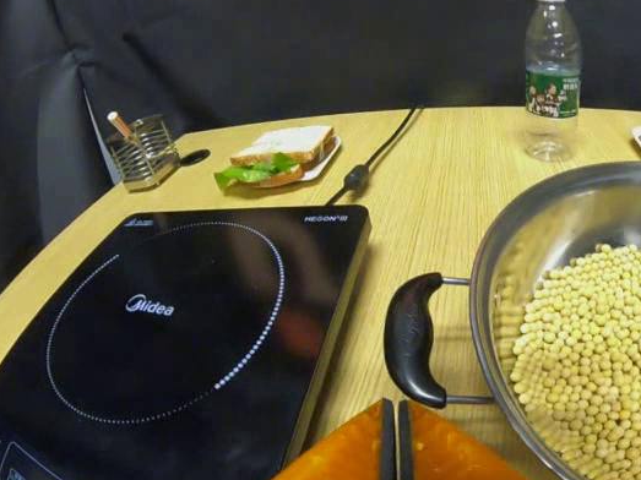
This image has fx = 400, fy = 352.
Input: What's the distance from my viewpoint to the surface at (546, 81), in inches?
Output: 12.3 inches
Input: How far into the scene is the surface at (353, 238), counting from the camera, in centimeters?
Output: 26.0 centimeters
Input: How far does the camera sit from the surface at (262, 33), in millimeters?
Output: 622 millimeters
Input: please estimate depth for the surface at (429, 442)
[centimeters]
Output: 10.7 centimeters
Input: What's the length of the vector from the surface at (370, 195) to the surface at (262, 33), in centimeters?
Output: 46.7 centimeters
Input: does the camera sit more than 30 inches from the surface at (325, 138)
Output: Nope
